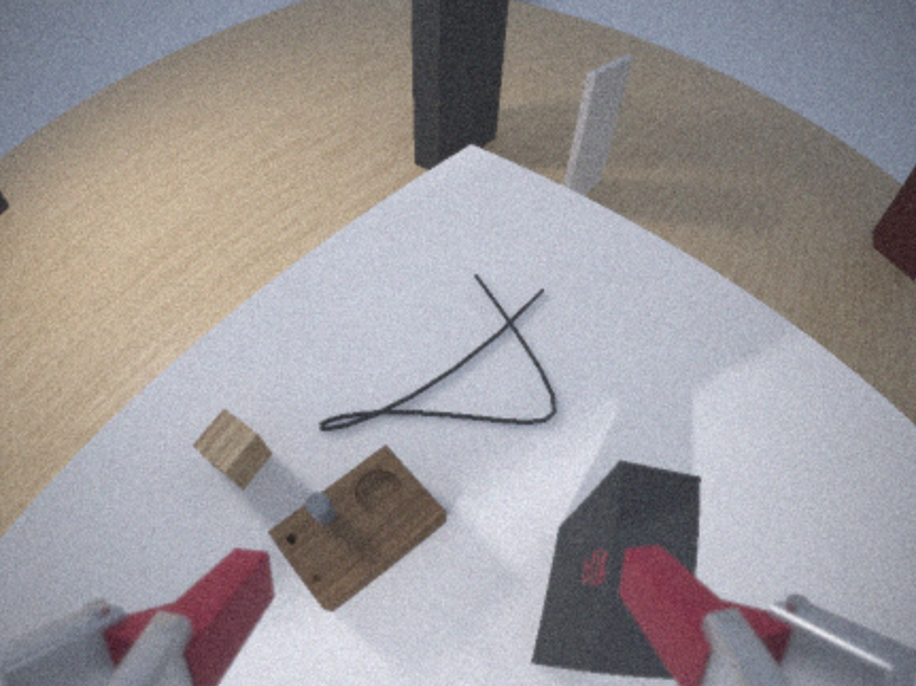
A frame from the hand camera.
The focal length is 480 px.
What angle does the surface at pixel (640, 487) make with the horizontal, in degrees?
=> 0 degrees
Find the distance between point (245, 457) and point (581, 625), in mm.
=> 188 millimeters
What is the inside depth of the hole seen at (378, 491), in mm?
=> 4 millimeters
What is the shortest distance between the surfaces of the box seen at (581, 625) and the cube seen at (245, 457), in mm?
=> 169 millimeters
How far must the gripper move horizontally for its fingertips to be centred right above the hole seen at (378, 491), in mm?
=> 69 millimeters
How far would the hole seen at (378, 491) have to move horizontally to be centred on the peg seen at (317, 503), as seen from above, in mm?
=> 29 millimeters
